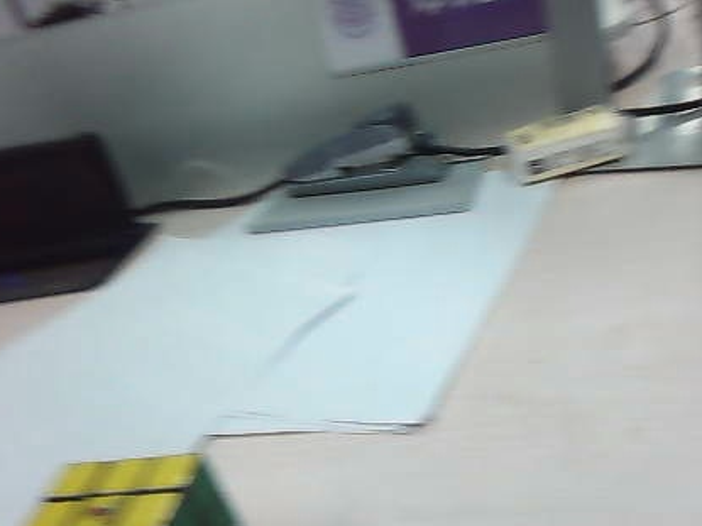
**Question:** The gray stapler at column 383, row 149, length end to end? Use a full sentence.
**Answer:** The maximum extent of the gray stapler at column 383, row 149 is roughly 10.6 cm.

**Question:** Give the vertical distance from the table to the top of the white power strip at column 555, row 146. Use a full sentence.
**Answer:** Measured up from the table, the highest point of the white power strip at column 555, row 146 is at 3.2 cm.

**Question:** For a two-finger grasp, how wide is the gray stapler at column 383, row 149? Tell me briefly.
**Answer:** The gray stapler at column 383, row 149 measures 5.0 cm across.

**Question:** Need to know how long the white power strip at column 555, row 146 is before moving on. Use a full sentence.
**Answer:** At its longest, the white power strip at column 555, row 146 measures roughly 8.5 cm.

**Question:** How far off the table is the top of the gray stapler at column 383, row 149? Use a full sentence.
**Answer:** The top of the gray stapler at column 383, row 149 is 5.2 cm above the table.

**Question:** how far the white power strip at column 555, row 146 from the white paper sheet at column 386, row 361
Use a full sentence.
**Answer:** The 3D distance between the white power strip at column 555, row 146 and the white paper sheet at column 386, row 361 comes to 22.7 cm.

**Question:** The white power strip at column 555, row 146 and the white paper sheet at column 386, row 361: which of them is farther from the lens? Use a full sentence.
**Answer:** Between the white power strip at column 555, row 146 and the white paper sheet at column 386, row 361, the object deeper in the scene is the white power strip.

